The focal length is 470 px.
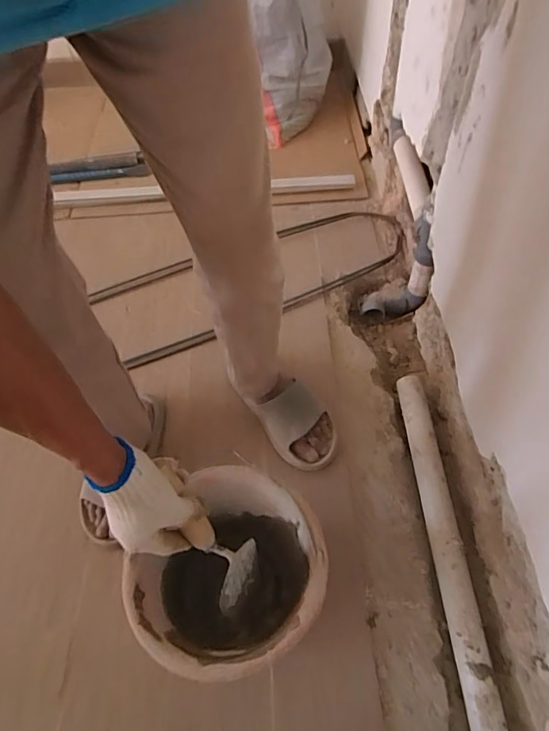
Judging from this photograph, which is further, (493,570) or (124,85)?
(493,570)

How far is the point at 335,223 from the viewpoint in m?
1.191

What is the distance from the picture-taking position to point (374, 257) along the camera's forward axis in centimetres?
111.9

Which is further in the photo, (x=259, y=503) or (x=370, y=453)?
(x=370, y=453)

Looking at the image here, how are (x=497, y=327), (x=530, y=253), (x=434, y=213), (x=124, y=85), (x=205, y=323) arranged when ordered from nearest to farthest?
(x=124, y=85)
(x=530, y=253)
(x=497, y=327)
(x=434, y=213)
(x=205, y=323)

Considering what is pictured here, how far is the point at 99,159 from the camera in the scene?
52.75 inches

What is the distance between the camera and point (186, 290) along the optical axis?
1094 mm

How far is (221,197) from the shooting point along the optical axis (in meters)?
0.467

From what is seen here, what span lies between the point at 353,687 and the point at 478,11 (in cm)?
91.2

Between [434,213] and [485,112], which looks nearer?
[485,112]

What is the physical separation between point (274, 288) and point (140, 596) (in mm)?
420

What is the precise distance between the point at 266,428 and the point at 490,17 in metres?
0.658

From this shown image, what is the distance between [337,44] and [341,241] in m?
0.758

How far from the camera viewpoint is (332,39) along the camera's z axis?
57.43 inches

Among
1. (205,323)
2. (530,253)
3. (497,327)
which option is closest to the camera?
(530,253)

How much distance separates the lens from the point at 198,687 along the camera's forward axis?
0.662 metres

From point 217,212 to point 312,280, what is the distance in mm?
628

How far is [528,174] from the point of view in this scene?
527 millimetres

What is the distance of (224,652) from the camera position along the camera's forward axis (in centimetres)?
55.9

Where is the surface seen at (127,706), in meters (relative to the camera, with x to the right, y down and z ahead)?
(-0.202, 0.467, 0.651)

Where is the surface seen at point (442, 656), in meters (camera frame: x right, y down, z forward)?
(0.245, 0.425, 0.694)

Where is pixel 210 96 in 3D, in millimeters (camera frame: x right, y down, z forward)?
(-57, -241, 424)

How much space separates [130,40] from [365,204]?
35.61 inches
